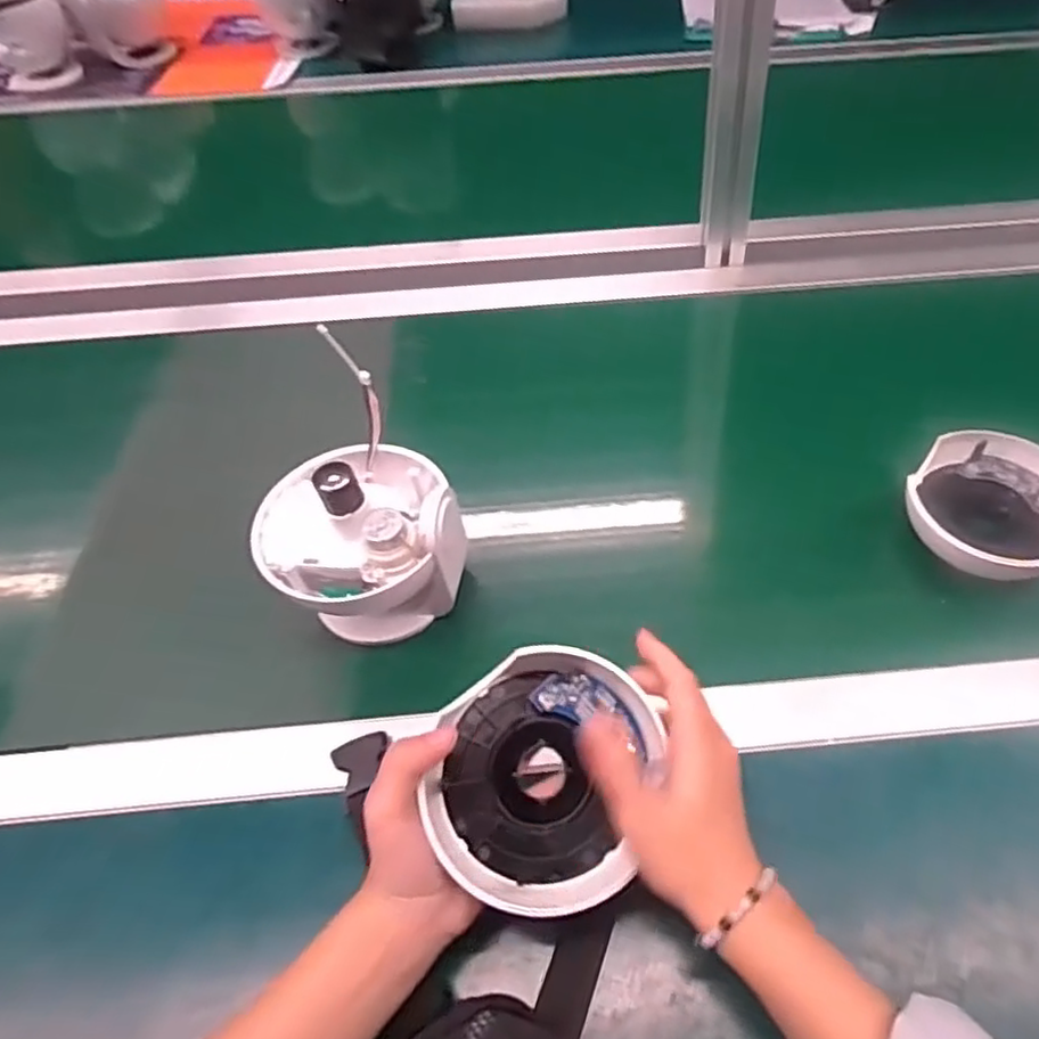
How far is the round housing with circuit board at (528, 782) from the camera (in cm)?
35.9
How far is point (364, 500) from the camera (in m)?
0.407
